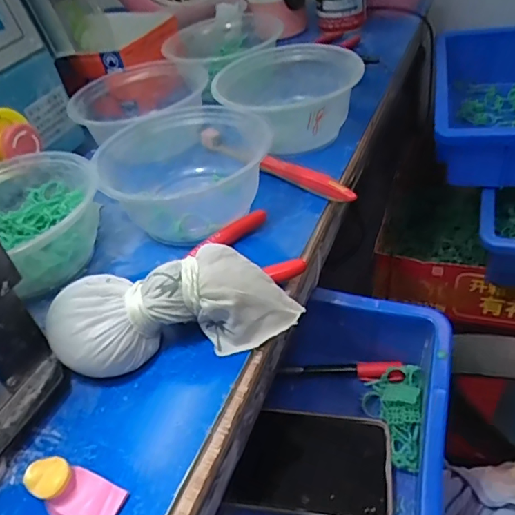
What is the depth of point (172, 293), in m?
0.28
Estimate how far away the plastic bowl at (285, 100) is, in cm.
47.1
